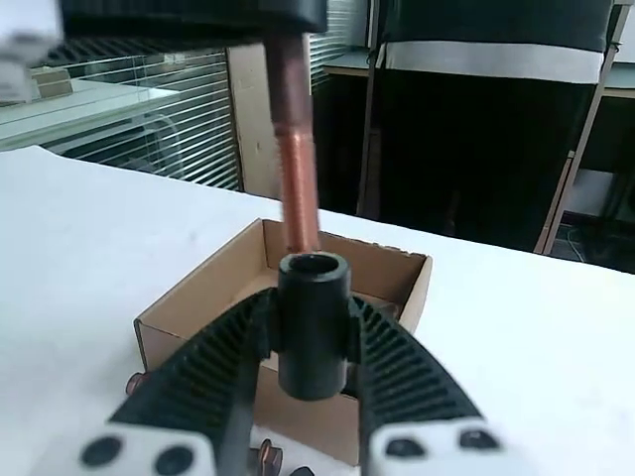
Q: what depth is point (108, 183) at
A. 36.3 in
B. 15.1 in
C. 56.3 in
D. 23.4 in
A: D
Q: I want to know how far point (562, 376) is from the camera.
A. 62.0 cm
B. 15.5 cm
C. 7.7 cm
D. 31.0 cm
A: D
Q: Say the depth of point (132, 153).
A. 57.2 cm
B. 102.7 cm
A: B
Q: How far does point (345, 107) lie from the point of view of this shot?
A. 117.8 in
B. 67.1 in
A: B
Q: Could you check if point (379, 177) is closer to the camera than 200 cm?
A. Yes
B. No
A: A
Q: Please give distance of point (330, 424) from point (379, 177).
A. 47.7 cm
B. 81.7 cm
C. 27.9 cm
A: B
